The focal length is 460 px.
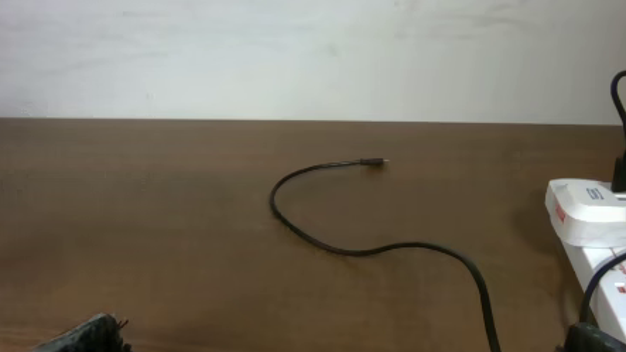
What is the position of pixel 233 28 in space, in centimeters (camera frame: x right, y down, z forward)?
(-10.0, -18.9, 59.5)

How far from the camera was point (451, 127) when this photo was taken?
59.3cm

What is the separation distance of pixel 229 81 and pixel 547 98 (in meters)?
0.420

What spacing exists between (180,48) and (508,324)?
519mm

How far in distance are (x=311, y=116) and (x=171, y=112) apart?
20.4 centimetres

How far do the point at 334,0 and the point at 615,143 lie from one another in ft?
1.253

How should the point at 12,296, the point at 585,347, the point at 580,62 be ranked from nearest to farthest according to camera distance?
the point at 585,347
the point at 12,296
the point at 580,62

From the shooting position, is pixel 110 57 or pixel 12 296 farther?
pixel 110 57

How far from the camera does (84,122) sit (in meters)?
0.687

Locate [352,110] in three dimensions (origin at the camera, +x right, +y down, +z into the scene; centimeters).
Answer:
(5.5, -8.8, 62.2)

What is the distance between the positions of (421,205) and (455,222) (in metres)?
0.039

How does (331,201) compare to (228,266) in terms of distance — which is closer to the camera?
(228,266)

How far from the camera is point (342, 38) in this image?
0.577m

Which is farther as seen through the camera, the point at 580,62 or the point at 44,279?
the point at 580,62

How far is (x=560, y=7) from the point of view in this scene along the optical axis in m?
0.513

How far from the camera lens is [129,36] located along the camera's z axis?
0.626 metres

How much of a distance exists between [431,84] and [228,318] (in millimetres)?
399

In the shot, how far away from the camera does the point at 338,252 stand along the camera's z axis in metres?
0.388

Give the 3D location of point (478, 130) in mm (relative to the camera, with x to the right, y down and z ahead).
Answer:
(215, -59, 580)

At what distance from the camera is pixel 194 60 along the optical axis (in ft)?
2.055

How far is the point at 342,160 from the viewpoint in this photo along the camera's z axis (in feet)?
1.748

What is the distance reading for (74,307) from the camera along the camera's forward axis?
0.357m

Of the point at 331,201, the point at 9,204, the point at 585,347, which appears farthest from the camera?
the point at 9,204
